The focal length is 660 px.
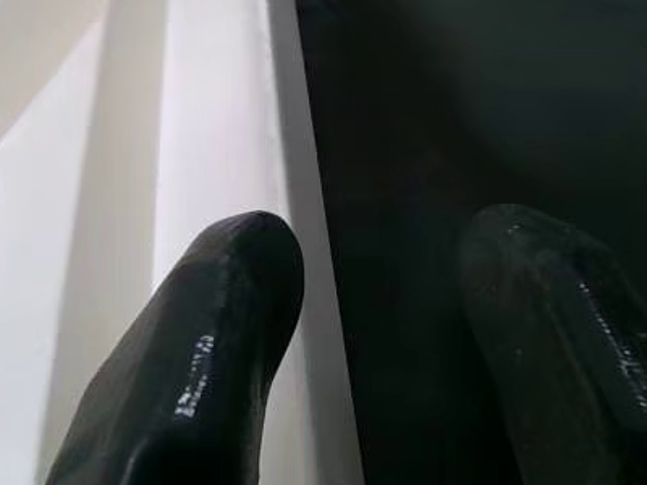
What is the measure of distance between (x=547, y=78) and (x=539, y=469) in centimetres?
12.1

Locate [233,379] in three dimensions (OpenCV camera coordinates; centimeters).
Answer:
(-0.8, 1.3, 6.4)

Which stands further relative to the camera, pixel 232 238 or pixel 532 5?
pixel 532 5

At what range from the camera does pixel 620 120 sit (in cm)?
15.5

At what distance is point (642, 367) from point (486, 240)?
30 millimetres

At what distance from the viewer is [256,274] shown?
0.078 metres

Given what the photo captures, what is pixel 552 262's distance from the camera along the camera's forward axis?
2.83 inches

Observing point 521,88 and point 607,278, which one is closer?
point 607,278

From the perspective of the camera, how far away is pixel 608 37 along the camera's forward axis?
0.171 m

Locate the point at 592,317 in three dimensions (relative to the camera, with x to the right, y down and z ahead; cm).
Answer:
(2.6, 0.7, 6.5)

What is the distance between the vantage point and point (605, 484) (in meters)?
0.062

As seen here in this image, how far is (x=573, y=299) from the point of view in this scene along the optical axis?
6.8 cm

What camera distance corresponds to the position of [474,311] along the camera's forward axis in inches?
3.58

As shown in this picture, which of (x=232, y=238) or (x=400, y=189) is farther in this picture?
(x=400, y=189)

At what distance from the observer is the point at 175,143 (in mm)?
167

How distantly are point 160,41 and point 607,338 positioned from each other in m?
0.166

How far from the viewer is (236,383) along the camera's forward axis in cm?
6.4

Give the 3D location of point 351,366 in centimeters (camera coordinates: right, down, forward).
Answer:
(0.5, 2.2, 12.1)

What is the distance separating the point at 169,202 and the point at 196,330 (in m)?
0.095

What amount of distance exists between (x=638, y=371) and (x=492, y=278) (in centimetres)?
2.5
